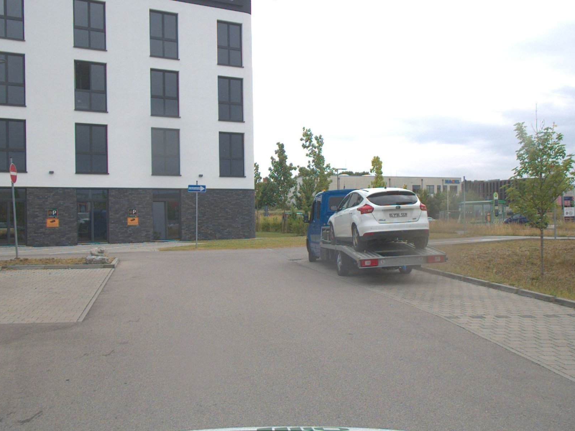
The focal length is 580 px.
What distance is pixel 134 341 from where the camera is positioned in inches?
280

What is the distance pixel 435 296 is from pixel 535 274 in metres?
10.3

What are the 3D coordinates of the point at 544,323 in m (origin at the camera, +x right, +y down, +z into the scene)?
(3.73, 1.50, 8.51)

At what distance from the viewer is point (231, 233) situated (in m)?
34.7

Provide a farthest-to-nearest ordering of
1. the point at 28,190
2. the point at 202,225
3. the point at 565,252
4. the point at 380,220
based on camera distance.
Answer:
1. the point at 202,225
2. the point at 28,190
3. the point at 565,252
4. the point at 380,220

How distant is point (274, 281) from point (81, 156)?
66.5 feet

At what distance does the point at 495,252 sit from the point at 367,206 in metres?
9.50

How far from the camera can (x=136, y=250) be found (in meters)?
26.1

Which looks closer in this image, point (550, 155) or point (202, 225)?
point (550, 155)

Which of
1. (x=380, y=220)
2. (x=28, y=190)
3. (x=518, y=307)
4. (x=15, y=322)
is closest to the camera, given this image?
(x=15, y=322)

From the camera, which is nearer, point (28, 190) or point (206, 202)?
point (28, 190)

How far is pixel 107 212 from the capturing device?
1229 inches

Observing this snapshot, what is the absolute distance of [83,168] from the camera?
30681 mm

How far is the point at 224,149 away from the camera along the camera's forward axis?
3503 centimetres

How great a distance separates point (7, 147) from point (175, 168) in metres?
8.97

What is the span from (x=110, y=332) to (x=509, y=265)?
53.6 feet

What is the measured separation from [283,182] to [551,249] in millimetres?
25381

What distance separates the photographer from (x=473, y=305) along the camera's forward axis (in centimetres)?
1022

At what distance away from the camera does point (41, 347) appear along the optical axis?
676 cm

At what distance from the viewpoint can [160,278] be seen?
14.4 meters

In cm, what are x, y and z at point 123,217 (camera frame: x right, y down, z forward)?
(-893, 10, 3142)

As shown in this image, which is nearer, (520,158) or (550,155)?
(550,155)

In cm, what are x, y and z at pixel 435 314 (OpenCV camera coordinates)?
(231, 147, 913)
